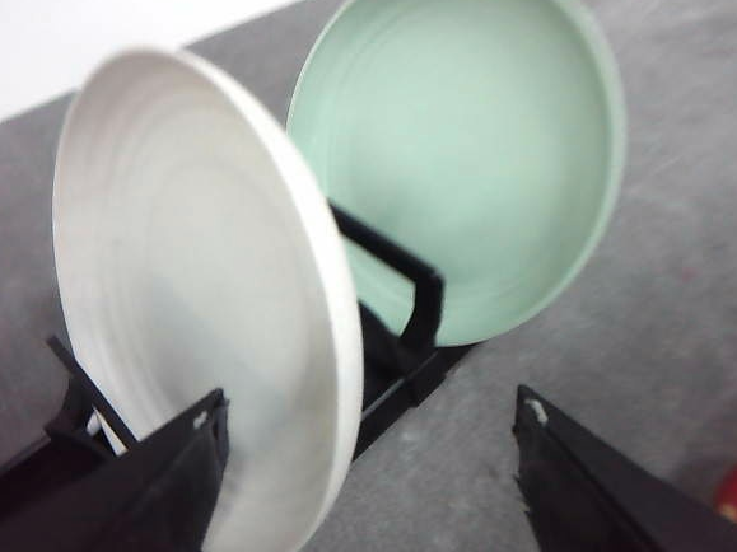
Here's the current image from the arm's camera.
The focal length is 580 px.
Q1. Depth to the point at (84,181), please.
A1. 0.278 metres.

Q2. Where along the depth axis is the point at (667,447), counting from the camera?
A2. 0.289 metres.

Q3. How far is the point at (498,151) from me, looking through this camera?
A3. 0.304 metres.

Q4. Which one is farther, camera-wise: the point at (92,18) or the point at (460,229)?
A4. The point at (92,18).

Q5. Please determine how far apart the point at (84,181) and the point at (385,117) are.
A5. 0.165 metres.

